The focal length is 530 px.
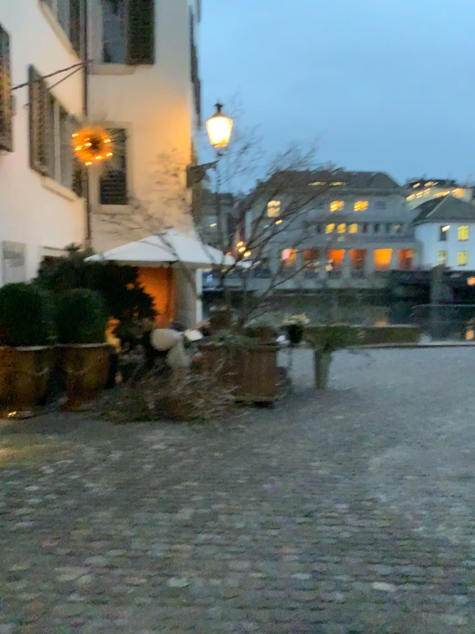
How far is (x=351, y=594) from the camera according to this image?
2.33 metres

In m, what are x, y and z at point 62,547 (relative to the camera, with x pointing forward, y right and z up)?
(2.65, -0.88, -1.19)

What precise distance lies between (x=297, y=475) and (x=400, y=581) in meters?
1.49

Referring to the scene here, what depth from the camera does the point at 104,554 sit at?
2.60 meters

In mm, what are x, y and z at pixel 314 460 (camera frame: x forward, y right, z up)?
(4277, 633, -1225)

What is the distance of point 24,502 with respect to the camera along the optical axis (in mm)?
3191

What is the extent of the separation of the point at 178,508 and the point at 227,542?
0.54 meters

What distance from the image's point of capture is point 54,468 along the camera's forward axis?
12.7ft

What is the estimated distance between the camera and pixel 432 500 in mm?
3480

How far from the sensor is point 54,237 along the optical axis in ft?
9.26

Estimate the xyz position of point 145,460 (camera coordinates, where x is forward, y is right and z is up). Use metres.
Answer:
(4.13, -0.71, -1.18)

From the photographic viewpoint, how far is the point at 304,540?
286cm

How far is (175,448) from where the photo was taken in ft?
14.8

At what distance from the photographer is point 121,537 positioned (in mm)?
2799
